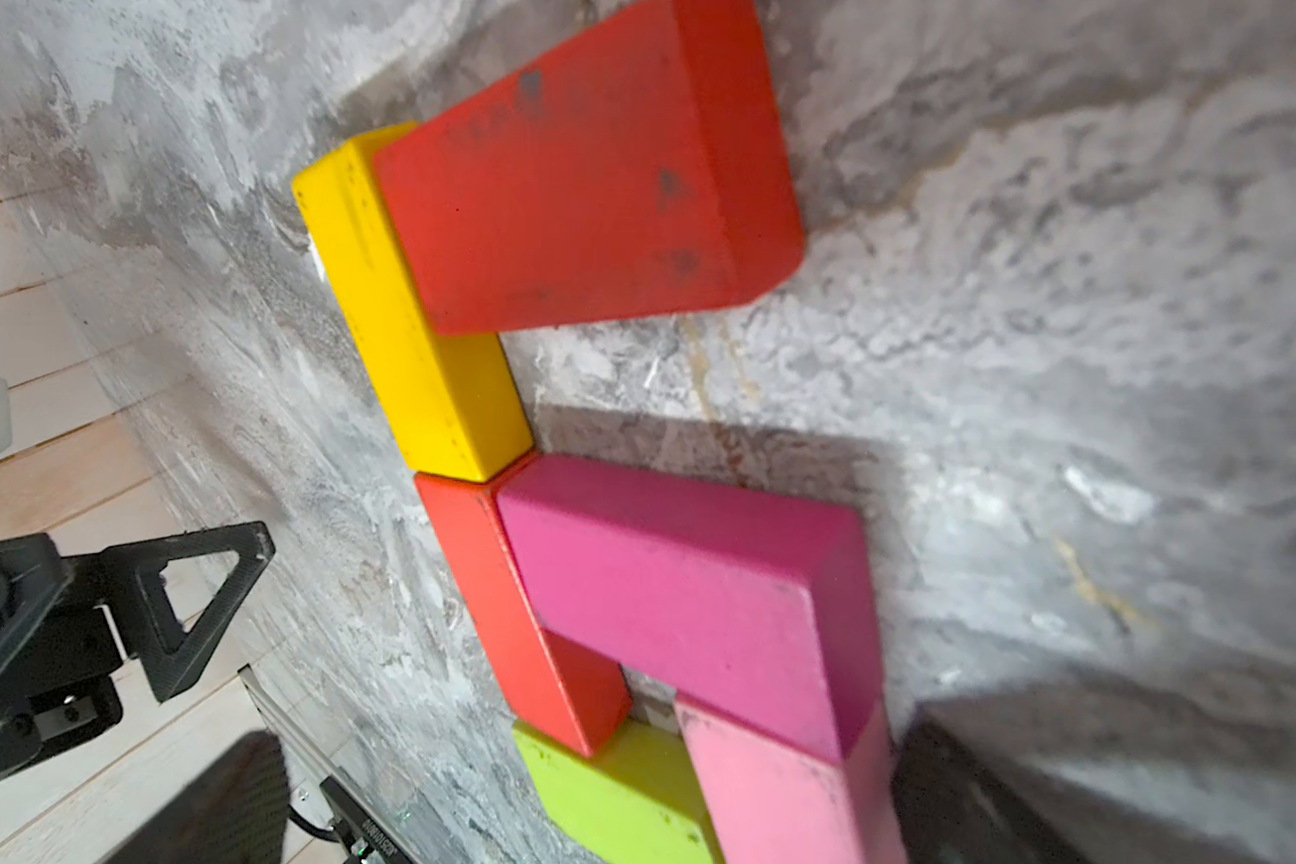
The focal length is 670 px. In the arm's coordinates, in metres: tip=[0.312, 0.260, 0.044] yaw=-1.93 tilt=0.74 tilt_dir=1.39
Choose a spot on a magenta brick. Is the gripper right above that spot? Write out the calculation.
Magenta brick: at (682, 587)
Where the gripper would land: (676, 683)
Error right in the picture ≈ -0.001 m
Error up in the picture ≈ 0.021 m
Picture right, in the arm's axes = (cos(yaw), sin(yaw)) = (cos(-1.93), sin(-1.93)) = (-0.352, -0.936)
Picture up, in the arm's axes = (-sin(yaw), cos(yaw)) = (0.936, -0.352)
Move = error right · picture right + error up · picture up = -0.001 · (-0.352, -0.936) + 0.021 · (0.936, -0.352) = (0.020, -0.006) m
New position = tip + move = (0.312, 0.260) + (0.020, -0.006) = (0.332, 0.254) m
Distance to move = √(0.020² + (-0.006)²) = 0.021 m
Lined up (within 0.02 m)? 0.021 ≥ 0.02, so no
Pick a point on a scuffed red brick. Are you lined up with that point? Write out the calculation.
Scuffed red brick: at (590, 164)
Where the gripper would land: (676, 683)
Error right in the picture ≈ -0.017 m
Error up in the picture ≈ 0.074 m
Picture right, in the arm's axes = (cos(yaw), sin(yaw)) = (cos(-1.93), sin(-1.93)) = (-0.352, -0.936)
Picture up, in the arm's axes = (-sin(yaw), cos(yaw)) = (0.936, -0.352)
Move = error right · picture right + error up · picture up = -0.017 · (-0.352, -0.936) + 0.074 · (0.936, -0.352) = (0.075, -0.010) m
New position = tip + move = (0.312, 0.260) + (0.075, -0.010) = (0.387, 0.250) m
Distance to move = √(0.075² + (-0.010)²) = 0.076 m
Lined up (within 0.02 m)? 0.076 ≥ 0.02, so no
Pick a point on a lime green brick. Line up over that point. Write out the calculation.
Lime green brick: at (630, 814)
Where the gripper would land: (676, 683)
Error right in the picture ≈ -0.009 m
Error up in the picture ≈ -0.052 m
Picture right, in the arm's axes = (cos(yaw), sin(yaw)) = (cos(-1.93), sin(-1.93)) = (-0.352, -0.936)
Picture up, in the arm's axes = (-sin(yaw), cos(yaw)) = (0.936, -0.352)
Move = error right · picture right + error up · picture up = -0.009 · (-0.352, -0.936) + (-0.052) · (0.936, -0.352) = (-0.046, 0.027) m
New position = tip + move = (0.312, 0.260) + (-0.046, 0.027) = (0.266, 0.287) m
Distance to move = √((-0.046)² + 0.027²) = 0.053 m
Lined up already (within 0.02 m)? 0.053 ≥ 0.02, so no
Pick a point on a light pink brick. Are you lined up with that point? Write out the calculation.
Light pink brick: at (807, 844)
Where the gripper would land: (676, 683)
Error right in the picture ≈ 0.025 m
Error up in the picture ≈ -0.014 m
Picture right, in the arm's axes = (cos(yaw), sin(yaw)) = (cos(-1.93), sin(-1.93)) = (-0.352, -0.936)
Picture up, in the arm's axes = (-sin(yaw), cos(yaw)) = (0.936, -0.352)
Move = error right · picture right + error up · picture up = 0.025 · (-0.352, -0.936) + (-0.014) · (0.936, -0.352) = (-0.022, -0.018) m
New position = tip + move = (0.312, 0.260) + (-0.022, -0.018) = (0.290, 0.242) m
Distance to move = √((-0.022)² + (-0.018)²) = 0.028 m
Lined up (within 0.02 m)? 0.028 ≥ 0.02, so no
